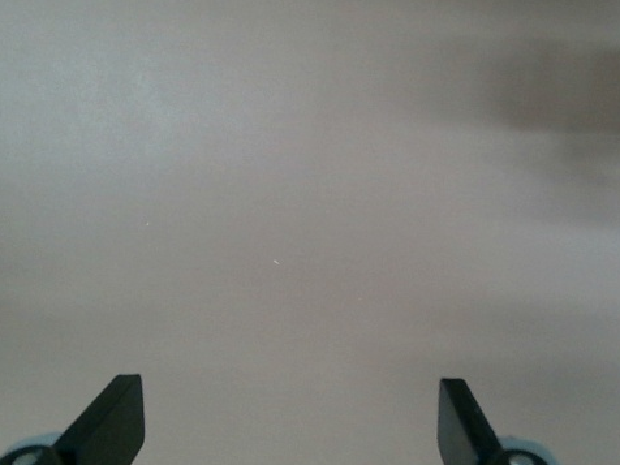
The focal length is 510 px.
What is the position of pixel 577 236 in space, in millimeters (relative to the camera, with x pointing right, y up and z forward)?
(297, -4, 547)

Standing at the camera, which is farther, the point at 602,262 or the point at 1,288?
the point at 1,288

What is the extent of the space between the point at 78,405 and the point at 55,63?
1.279 feet

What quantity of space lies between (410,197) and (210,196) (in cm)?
22.2

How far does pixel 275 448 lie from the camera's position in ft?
1.933

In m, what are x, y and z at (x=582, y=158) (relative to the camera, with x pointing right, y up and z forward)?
(0.301, 0.082, 0.538)

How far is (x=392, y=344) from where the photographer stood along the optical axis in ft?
1.869

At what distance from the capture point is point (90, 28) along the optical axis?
1.816ft

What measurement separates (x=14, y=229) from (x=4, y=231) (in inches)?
0.48

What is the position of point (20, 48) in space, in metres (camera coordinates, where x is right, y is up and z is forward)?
(-0.323, 0.205, 0.560)

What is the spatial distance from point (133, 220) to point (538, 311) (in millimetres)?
465

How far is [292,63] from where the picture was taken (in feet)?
1.790

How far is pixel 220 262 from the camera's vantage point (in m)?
0.571

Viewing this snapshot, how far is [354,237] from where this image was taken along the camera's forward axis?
56.0cm

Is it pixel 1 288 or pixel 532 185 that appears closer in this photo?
pixel 532 185

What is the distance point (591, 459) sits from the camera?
22.44 inches

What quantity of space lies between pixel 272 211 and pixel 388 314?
6.81 inches

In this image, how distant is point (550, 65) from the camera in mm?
530

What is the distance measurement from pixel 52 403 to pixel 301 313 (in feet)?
1.007

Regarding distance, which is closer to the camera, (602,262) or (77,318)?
(602,262)

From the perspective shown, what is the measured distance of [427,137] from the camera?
545 millimetres
